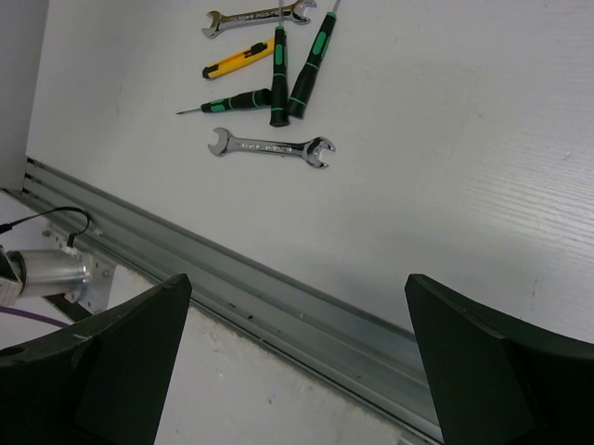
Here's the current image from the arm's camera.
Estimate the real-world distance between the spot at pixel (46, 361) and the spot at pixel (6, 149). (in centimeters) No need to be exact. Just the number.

83

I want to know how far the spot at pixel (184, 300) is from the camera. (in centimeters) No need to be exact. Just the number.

14

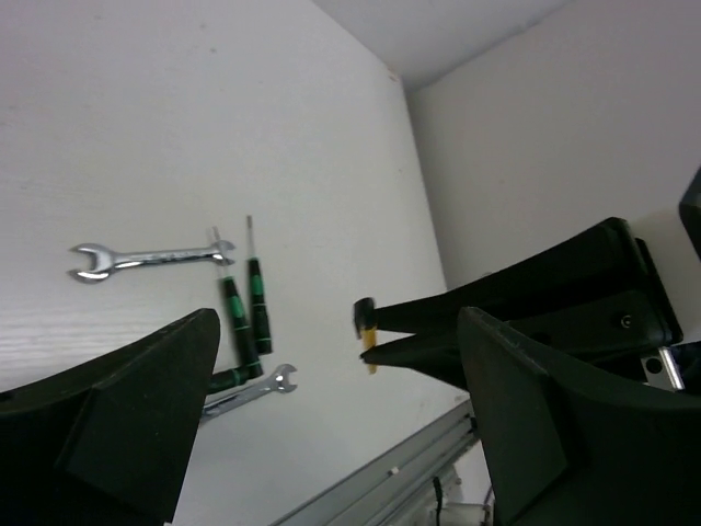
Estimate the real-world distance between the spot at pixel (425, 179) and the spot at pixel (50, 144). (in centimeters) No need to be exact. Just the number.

78

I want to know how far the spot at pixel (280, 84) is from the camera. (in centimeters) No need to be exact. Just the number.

56

